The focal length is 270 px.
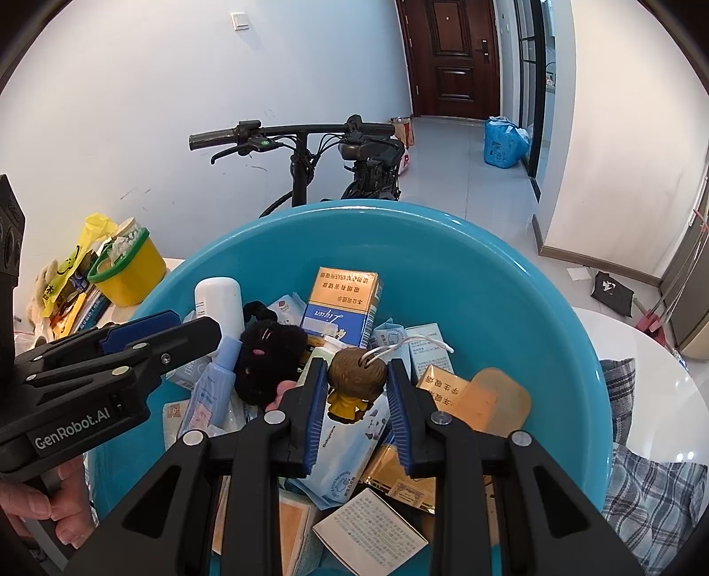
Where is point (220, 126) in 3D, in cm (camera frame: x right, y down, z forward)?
(-46.8, -59.7, 74.4)

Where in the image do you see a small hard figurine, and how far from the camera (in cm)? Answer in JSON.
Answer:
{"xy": [355, 381], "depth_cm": 10.4}

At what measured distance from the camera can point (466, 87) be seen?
2483 millimetres

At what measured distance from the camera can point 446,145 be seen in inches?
90.54

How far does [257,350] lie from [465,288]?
152 mm

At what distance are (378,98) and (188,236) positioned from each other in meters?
2.111

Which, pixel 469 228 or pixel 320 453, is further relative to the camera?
pixel 469 228

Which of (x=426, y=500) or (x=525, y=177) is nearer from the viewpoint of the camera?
(x=426, y=500)

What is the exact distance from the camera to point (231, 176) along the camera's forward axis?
86.5cm

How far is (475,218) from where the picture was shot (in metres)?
1.489

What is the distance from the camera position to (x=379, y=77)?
1.881 metres

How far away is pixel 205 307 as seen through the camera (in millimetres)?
186

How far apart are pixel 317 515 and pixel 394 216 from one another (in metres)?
0.212

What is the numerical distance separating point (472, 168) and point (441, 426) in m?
2.347

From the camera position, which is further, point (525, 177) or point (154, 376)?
point (525, 177)

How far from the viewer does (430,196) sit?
1.708m

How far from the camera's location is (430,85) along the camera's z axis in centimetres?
266.5

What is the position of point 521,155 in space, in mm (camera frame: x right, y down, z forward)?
(1424, -1187, 1750)
